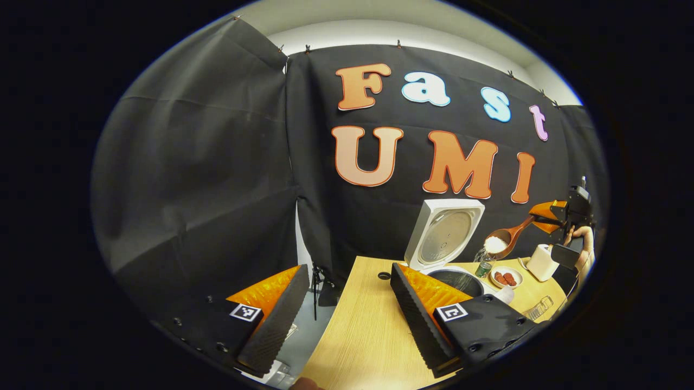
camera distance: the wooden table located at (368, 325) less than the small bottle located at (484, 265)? yes
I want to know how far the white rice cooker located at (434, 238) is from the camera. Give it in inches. 16.0 in
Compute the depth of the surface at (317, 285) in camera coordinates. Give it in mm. 1112 mm
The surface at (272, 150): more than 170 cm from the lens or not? no
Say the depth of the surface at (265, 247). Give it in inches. 26.1 in
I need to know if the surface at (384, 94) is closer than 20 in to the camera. no
